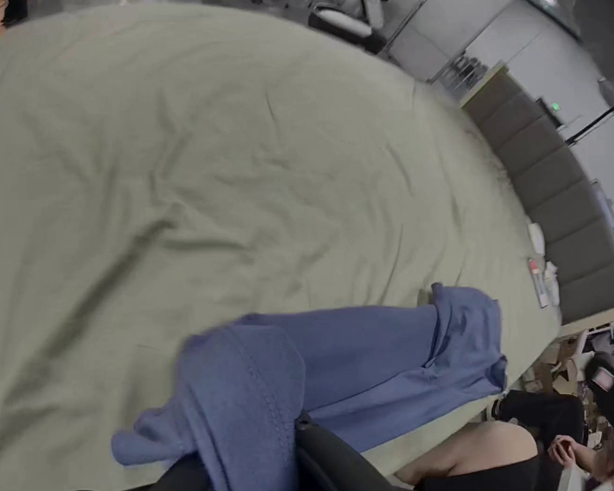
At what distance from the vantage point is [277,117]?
375 mm

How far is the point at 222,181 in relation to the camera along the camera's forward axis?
276mm

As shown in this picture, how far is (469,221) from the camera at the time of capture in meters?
0.516

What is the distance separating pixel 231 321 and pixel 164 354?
0.062 meters

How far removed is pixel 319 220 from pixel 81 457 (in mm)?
329

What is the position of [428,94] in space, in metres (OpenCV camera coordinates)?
(0.489, -0.615, 0.909)

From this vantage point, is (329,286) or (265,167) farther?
(265,167)

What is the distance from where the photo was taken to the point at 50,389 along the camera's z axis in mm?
116

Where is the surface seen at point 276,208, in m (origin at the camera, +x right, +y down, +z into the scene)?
(-0.033, -0.041, 0.290)

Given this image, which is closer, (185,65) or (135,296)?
(135,296)

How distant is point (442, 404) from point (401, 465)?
0.086 m

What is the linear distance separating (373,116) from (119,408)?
0.619 metres

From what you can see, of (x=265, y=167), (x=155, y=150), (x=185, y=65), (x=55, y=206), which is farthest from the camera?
(x=185, y=65)

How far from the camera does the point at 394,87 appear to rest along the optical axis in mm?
728

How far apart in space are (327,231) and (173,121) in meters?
0.237

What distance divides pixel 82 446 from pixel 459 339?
405 millimetres

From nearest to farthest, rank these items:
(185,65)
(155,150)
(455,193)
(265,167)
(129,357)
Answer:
(129,357) < (155,150) < (265,167) < (185,65) < (455,193)

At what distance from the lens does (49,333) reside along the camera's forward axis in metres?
0.135

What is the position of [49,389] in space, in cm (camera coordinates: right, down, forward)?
(-19.7, 10.2, 11.6)

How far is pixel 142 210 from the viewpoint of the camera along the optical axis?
0.221 metres

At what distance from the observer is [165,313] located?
190 millimetres

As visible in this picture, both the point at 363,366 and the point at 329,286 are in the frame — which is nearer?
the point at 363,366

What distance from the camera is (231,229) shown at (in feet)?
0.832
